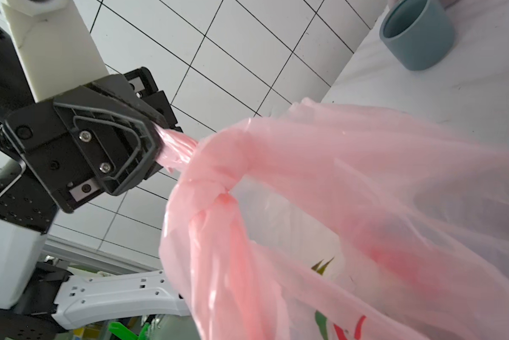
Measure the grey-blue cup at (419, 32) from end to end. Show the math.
Physical size: about 9.7 cm
Edges: (397, 4), (441, 59)
Size in pixels = sqrt((441 - 397)^2 + (59 - 4)^2) = 70 px
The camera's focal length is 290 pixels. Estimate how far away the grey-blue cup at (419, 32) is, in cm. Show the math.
Distance = focal length * physical size / size in pixels = 290 * 9.7 / 70 = 40.2 cm
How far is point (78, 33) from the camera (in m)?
0.19
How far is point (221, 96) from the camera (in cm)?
60.7
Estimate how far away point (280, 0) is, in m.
0.56
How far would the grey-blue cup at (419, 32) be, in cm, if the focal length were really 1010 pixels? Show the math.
Distance = focal length * physical size / size in pixels = 1010 * 9.7 / 70 = 140.0 cm
